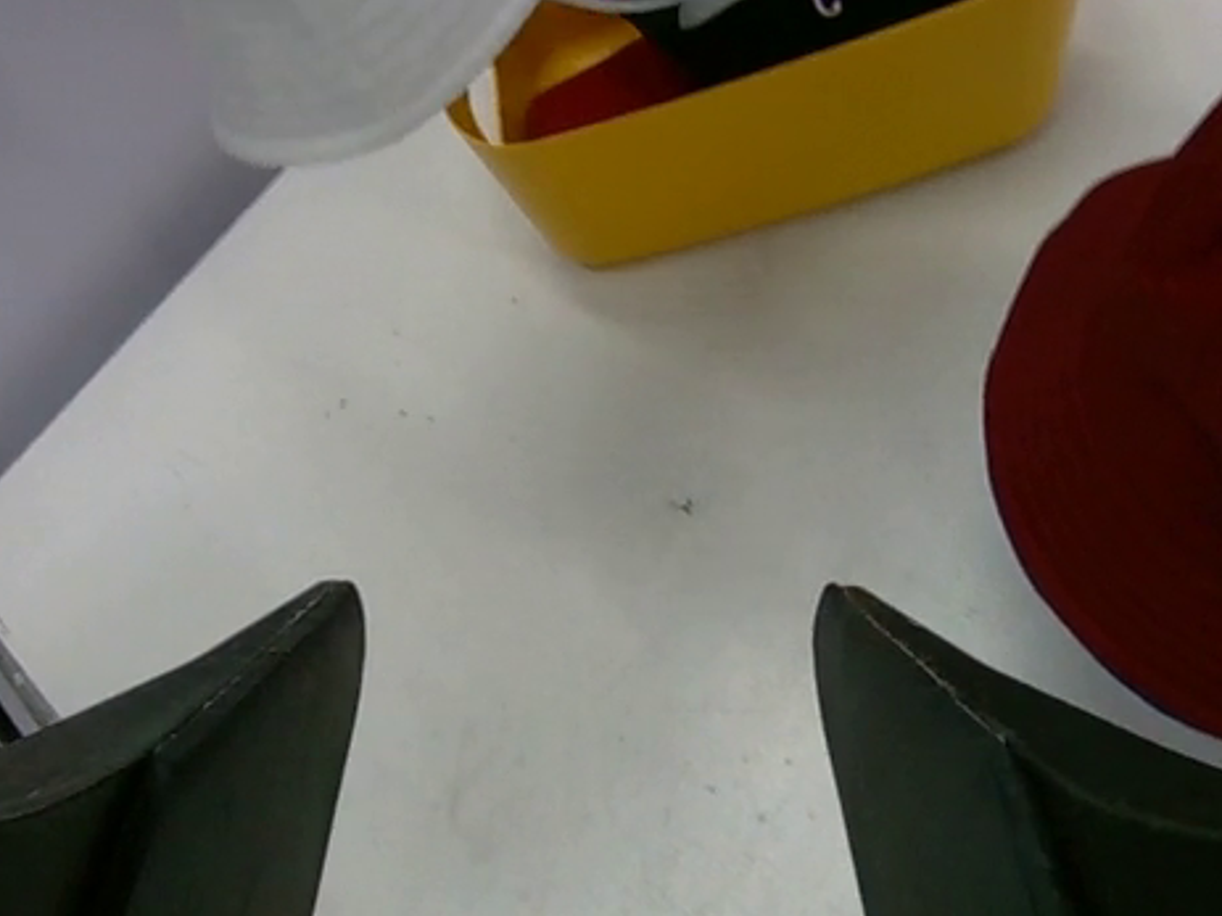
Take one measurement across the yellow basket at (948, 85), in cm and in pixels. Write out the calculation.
Actual size ≈ 26.6 cm
Edge pixels: (510, 189), (1066, 42)
Size in the image = sqrt((1066 - 510)^2 + (189 - 42)^2) = 575 px
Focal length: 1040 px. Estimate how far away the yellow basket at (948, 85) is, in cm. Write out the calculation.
Depth = focal length * actual size / size in the image = 1040 * 26.6 / 575 = 48.1 cm
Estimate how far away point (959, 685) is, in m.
0.099
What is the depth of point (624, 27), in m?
0.647
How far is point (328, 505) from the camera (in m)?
0.569
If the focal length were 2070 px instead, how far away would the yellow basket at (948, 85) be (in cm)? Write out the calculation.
Depth = focal length * actual size / size in the image = 2070 * 26.6 / 575 = 95.8 cm
